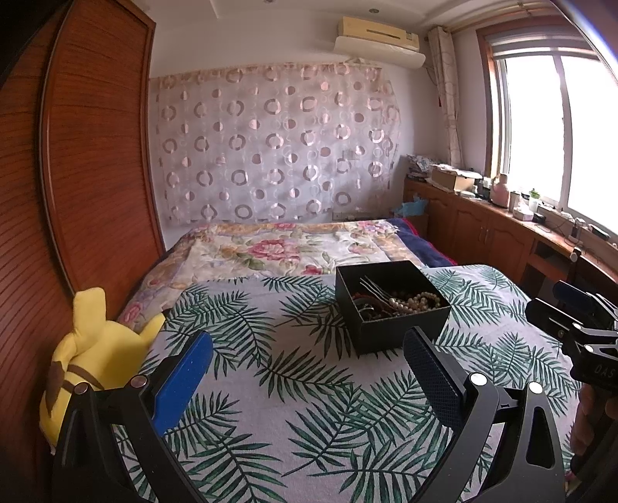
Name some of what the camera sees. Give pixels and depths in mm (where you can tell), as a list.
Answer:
- black box [390,306]: 314 mm
- leaf-print cloth [270,387]: 235 mm
- yellow plush toy [93,348]
- wooden wardrobe [93,155]

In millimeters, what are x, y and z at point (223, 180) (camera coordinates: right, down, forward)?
(-759, -735, 1940)

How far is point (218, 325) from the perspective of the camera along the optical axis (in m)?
0.323

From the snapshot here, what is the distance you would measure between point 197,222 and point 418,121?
2394 mm

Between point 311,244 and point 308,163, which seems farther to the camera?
point 308,163

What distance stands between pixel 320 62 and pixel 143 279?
2.144m

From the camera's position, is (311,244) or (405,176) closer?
(311,244)

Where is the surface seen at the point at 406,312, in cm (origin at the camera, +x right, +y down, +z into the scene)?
(13.3, 6.7, 30.1)

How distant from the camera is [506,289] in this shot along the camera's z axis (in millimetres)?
366

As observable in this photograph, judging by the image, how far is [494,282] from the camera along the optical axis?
0.393m

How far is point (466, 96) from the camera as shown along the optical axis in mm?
1405

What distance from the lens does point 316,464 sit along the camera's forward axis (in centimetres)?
15.6

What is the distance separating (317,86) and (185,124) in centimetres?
120.1

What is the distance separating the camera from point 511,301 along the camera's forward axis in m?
0.330

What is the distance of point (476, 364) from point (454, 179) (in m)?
1.737

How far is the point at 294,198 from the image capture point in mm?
2123

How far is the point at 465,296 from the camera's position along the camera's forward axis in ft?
1.186

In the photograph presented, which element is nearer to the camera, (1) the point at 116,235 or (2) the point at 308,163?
(1) the point at 116,235
